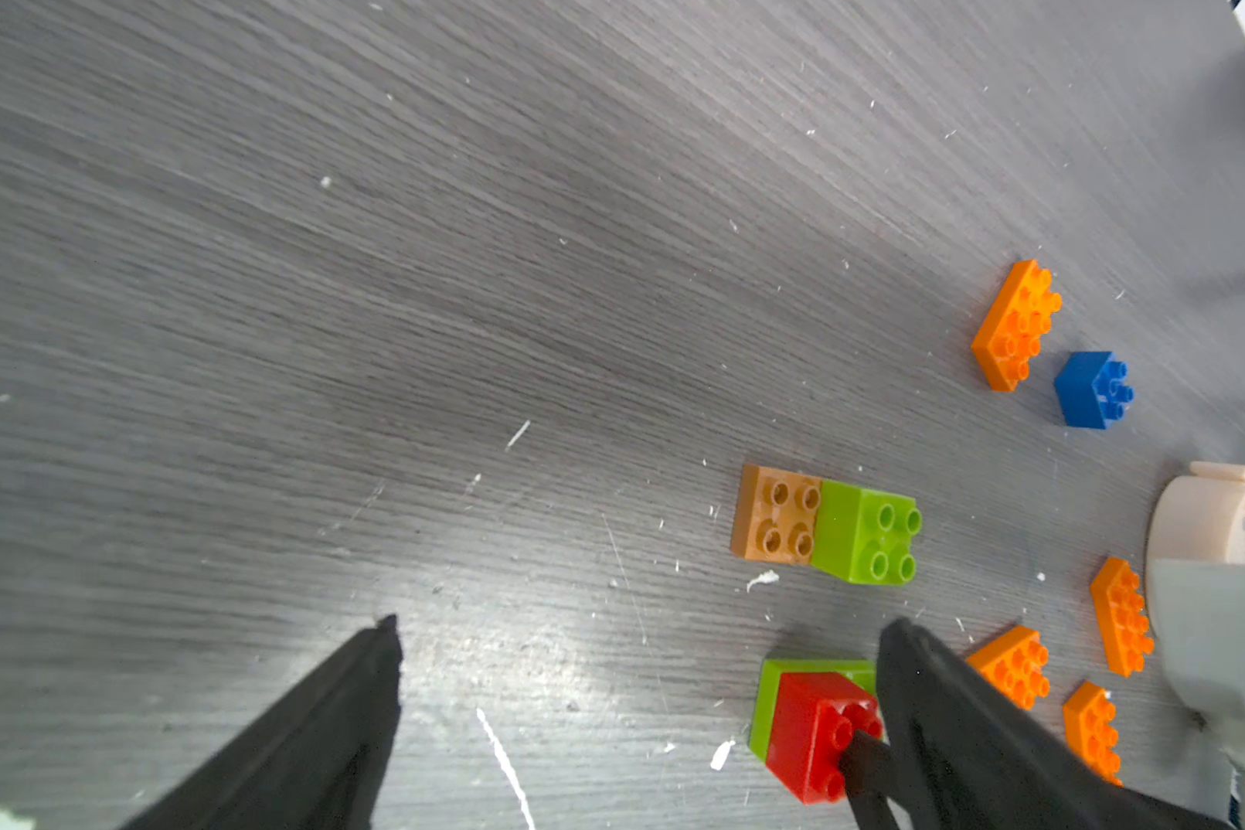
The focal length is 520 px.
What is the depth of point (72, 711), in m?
0.111
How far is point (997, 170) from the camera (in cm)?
28.2
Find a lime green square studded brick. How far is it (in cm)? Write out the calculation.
Pixel: (867, 526)
Edges: (815, 528), (911, 542)
Apparent size = √((911 − 815)² + (542 − 528)²) = 97 px
True size ≈ 3.8 cm
Distance = focal length × true size ÷ apparent size = 520 × 3.8 ÷ 97 = 20.4 cm
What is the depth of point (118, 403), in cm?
11.5
